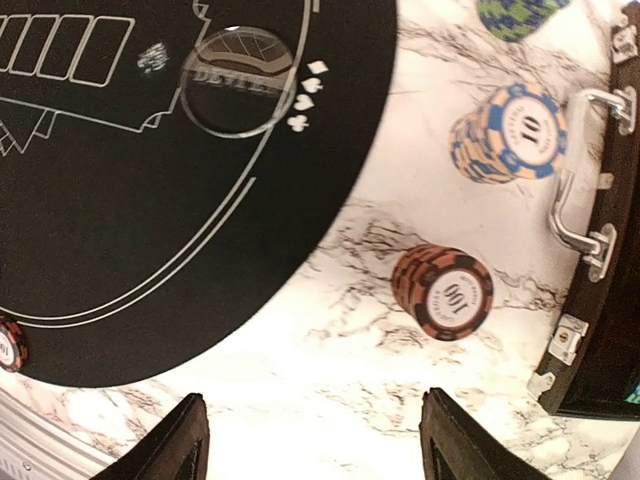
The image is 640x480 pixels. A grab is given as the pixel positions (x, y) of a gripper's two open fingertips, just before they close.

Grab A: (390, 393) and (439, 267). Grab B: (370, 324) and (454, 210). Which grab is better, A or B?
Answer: B

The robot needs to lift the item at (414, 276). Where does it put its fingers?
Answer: [[399, 333], [463, 232]]

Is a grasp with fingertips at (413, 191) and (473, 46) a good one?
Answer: No

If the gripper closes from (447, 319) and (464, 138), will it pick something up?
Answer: No

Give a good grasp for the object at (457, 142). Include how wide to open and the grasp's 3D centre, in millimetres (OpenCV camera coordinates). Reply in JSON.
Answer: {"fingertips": [[474, 80], [515, 203]], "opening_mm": 62, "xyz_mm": [88, -46, 144]}

